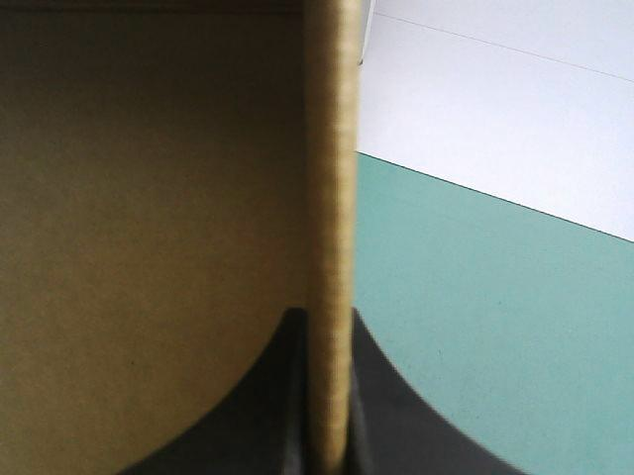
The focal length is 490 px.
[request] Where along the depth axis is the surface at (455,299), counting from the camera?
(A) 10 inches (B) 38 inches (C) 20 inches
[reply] C
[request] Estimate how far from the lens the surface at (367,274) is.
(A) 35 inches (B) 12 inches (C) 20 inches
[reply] C
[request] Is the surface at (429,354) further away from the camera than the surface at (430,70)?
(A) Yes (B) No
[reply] B
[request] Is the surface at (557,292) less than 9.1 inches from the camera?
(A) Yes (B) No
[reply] B
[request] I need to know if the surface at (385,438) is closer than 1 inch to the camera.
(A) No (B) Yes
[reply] A
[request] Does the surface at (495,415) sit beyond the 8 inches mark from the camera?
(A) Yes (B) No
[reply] A
